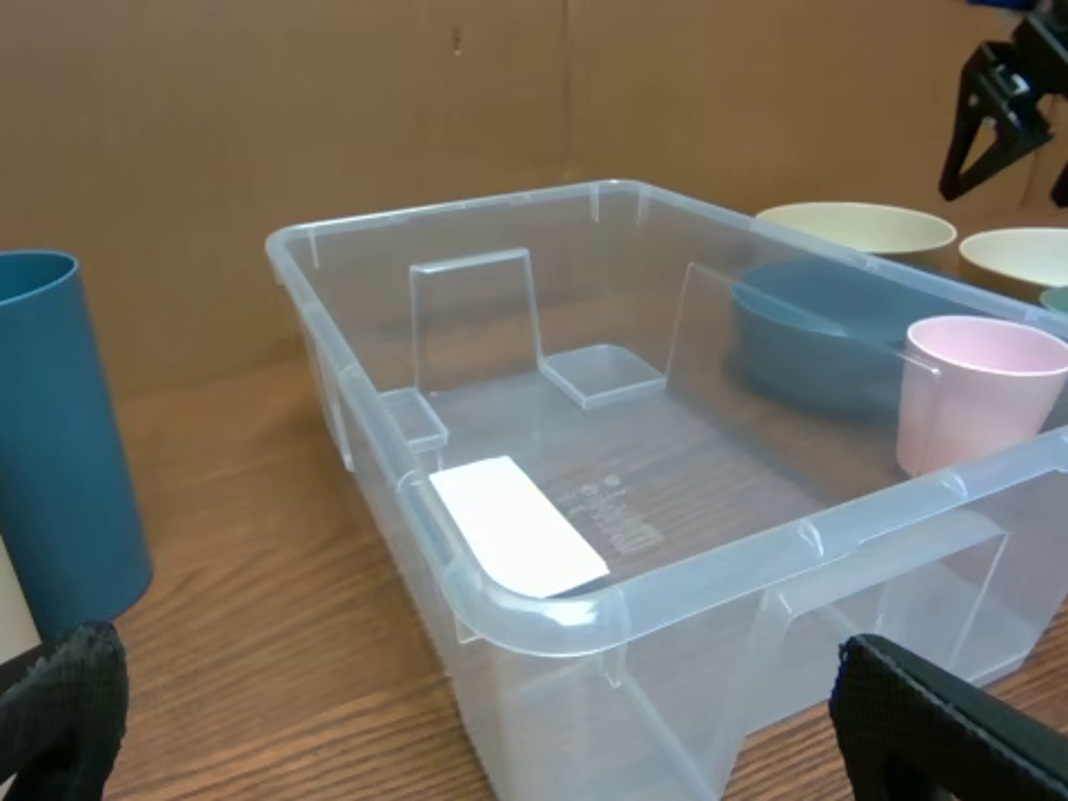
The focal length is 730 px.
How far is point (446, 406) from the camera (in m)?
0.521
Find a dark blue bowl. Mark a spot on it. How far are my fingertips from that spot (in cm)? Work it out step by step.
Where the fingertips would meet: at (479, 658), depth ≈ 9.5 cm
Dark blue bowl: at (826, 314), depth ≈ 38.8 cm
Ahead = object depth − fingertip depth = 38.8 − 9.5 = 29.3 cm
Right of the fingertips ≈ 18.4 cm
Down from the fingertips ≈ -8.1 cm
Total distance = √(ahead² + right² + down²) = √(29.3² + 18.4² + (-8.1)²) = 35.5 cm
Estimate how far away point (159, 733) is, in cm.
29.4
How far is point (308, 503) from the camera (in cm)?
43.1
